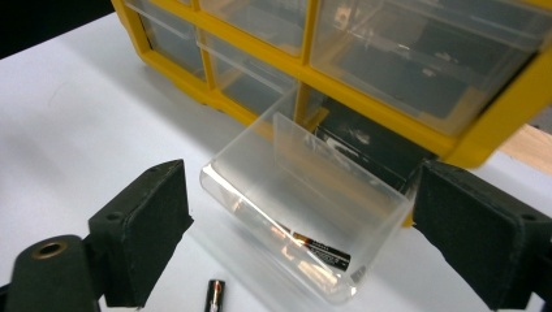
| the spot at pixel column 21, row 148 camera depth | 12 in |
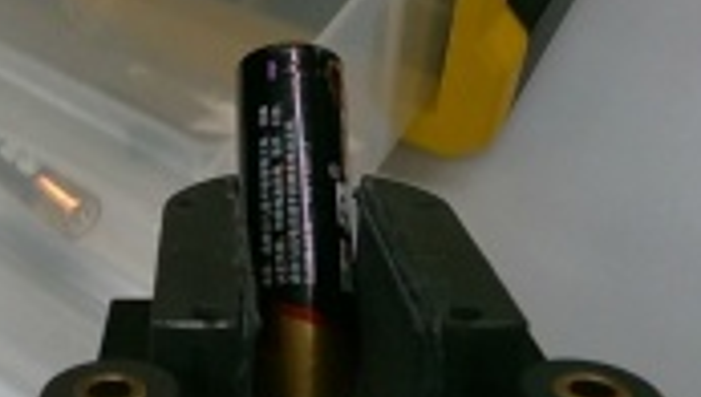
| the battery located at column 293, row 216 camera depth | 4 in |
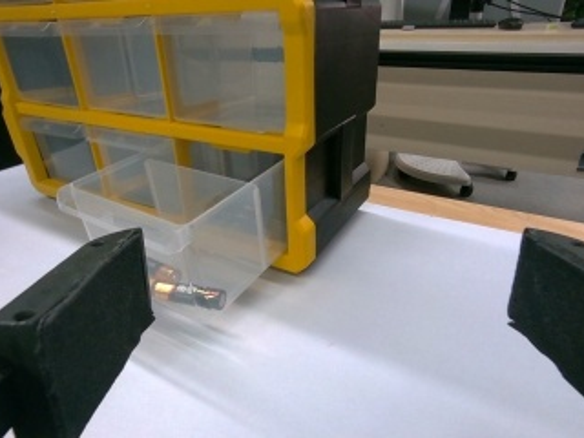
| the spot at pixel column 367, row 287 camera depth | 13 in |
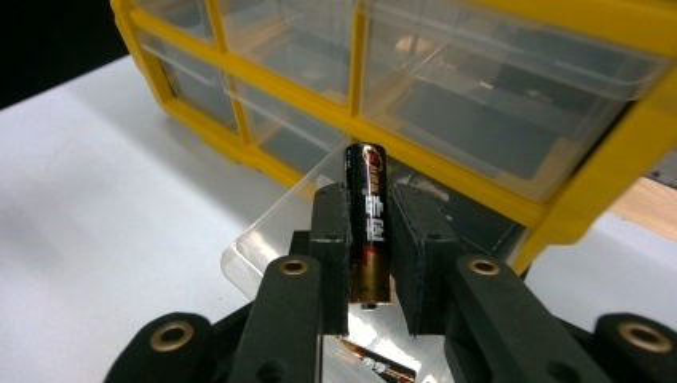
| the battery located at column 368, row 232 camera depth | 3 in |
